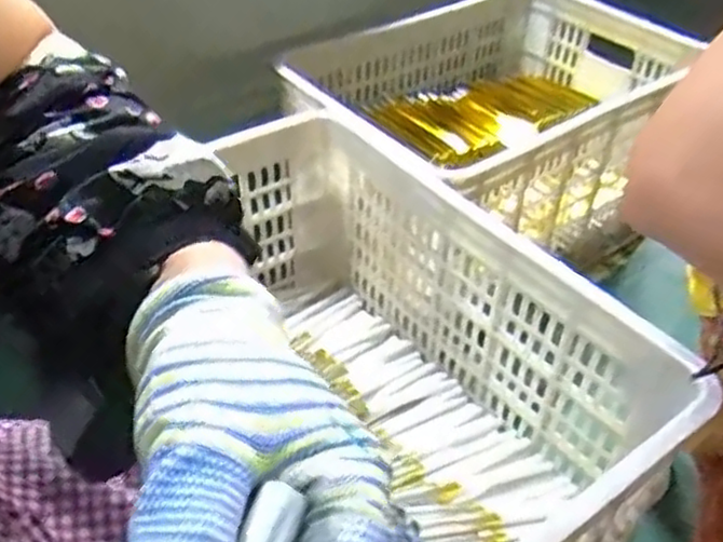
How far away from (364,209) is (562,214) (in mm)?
282

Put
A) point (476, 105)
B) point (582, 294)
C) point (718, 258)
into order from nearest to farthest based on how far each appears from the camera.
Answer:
point (718, 258) < point (582, 294) < point (476, 105)

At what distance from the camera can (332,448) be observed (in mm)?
212

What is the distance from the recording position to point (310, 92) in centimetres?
85.4

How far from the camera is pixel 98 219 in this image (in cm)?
27.3

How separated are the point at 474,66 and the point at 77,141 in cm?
93.2

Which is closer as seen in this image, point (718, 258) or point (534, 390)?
point (718, 258)

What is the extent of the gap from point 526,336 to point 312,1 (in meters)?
0.832

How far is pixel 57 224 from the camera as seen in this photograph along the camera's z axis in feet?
0.893

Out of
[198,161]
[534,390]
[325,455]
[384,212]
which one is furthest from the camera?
[384,212]

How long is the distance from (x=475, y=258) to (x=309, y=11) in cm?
78.1

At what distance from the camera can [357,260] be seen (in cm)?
89.8

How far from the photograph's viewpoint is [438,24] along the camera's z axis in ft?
3.365

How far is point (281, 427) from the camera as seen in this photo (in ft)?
0.688

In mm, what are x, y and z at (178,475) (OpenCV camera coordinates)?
(-47, 53, 191)

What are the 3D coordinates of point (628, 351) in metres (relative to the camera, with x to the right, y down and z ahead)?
(0.220, 0.066, 0.613)

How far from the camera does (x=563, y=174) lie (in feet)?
2.941

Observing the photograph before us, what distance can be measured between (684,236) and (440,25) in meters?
0.735

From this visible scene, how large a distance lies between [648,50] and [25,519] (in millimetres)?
981

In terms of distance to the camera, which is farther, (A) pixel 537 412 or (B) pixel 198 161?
(A) pixel 537 412

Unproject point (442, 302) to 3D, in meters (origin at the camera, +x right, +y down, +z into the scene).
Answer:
(0.086, 0.034, 0.786)

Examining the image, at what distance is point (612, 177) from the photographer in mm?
1094

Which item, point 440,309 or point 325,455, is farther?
point 440,309
